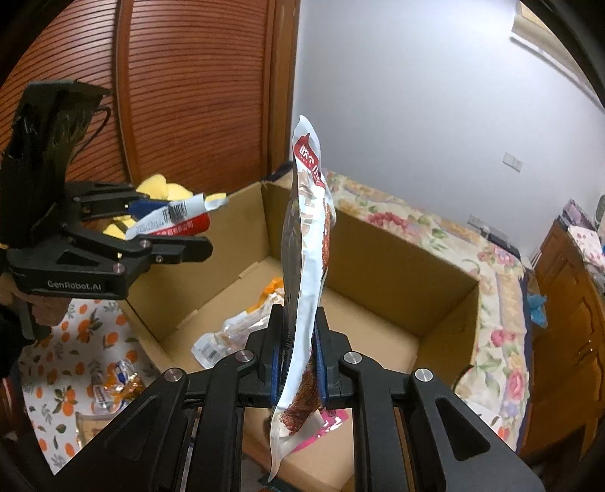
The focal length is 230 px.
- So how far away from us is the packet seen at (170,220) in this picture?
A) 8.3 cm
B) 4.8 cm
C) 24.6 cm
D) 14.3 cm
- D
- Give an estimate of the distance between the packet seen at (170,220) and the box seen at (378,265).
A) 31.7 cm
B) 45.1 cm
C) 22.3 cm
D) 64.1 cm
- C
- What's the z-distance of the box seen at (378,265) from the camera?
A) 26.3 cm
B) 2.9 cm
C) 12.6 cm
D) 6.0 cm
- A
